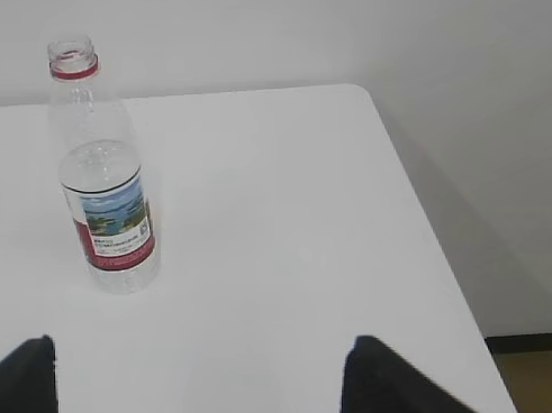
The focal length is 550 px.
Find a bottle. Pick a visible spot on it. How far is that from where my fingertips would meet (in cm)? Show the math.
Where the fingertips would meet: at (196, 355), depth ≈ 12.1 cm
Bottle: at (100, 165), depth ≈ 39.3 cm
Ahead = object depth - fingertip depth = 39.3 - 12.1 = 27.2 cm
Right of the fingertips ≈ -7.1 cm
Down from the fingertips ≈ -7.8 cm
Distance = sqrt(ahead^2 + right^2 + down^2) = sqrt(27.2^2 + (-7.1)^2 + (-7.8)^2) = 29.2 cm
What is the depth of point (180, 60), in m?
0.690
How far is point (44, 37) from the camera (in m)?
0.654
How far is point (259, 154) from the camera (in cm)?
62.0
